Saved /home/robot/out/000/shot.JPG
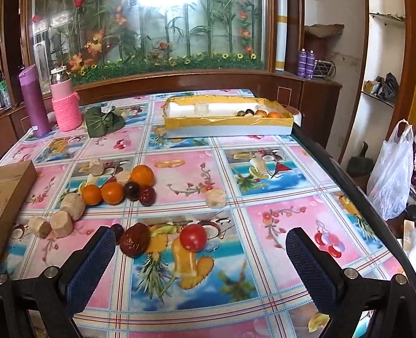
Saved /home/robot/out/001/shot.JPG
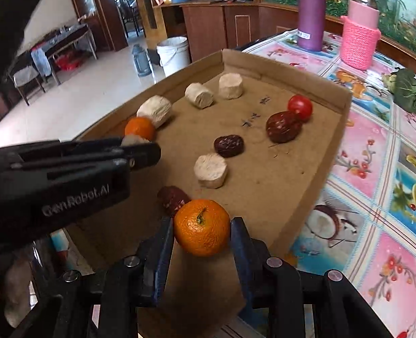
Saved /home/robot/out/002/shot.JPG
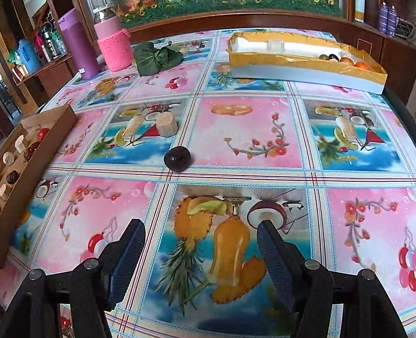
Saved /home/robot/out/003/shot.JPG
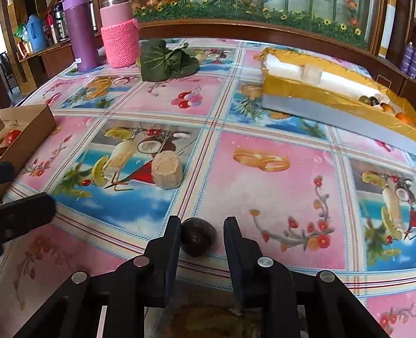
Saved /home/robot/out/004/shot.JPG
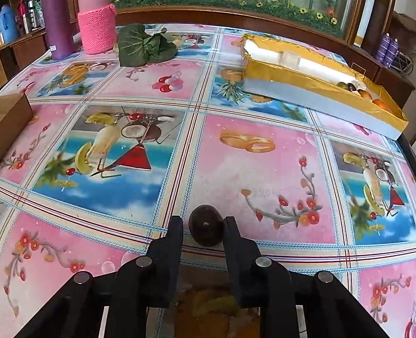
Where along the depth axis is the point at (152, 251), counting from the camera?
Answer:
About 85 mm
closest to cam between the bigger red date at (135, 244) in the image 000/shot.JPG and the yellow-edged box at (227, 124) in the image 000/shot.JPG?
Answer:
The bigger red date
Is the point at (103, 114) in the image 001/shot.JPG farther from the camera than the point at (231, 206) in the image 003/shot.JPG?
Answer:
Yes
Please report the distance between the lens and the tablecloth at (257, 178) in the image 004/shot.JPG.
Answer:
About 170 mm
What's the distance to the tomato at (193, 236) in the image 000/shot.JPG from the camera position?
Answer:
About 208 mm
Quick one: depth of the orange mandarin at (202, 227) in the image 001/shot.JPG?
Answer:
About 112 mm
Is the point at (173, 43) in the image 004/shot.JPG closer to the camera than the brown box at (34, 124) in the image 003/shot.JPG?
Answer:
No
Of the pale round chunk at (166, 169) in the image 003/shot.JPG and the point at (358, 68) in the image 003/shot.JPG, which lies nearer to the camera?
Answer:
The pale round chunk at (166, 169) in the image 003/shot.JPG
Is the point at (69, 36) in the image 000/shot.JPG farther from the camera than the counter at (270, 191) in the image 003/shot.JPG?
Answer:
Yes
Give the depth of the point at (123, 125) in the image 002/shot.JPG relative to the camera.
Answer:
About 284 mm
